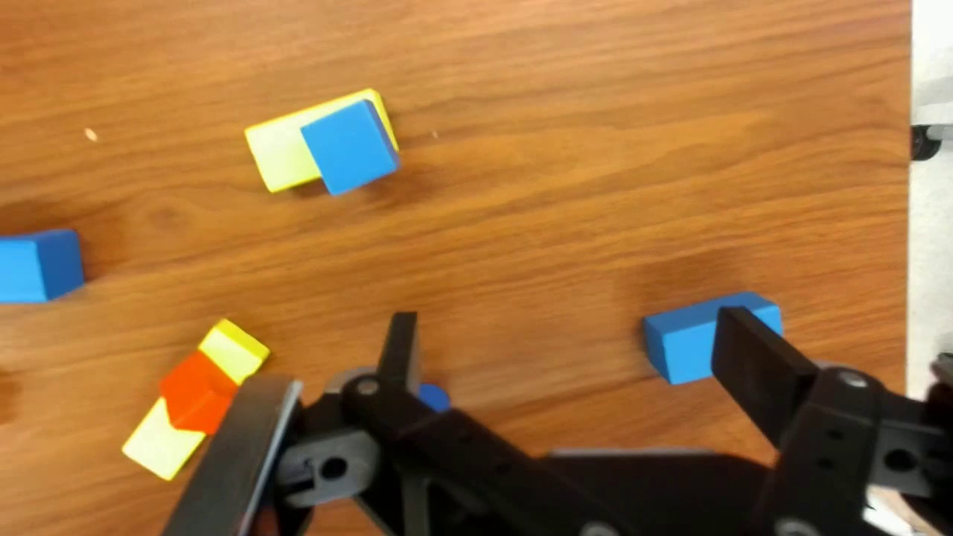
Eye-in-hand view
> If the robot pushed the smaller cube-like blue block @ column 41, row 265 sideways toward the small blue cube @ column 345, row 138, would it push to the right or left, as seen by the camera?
right
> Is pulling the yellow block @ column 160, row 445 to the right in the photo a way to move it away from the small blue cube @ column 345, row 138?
no
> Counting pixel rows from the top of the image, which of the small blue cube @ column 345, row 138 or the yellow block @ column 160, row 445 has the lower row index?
the small blue cube
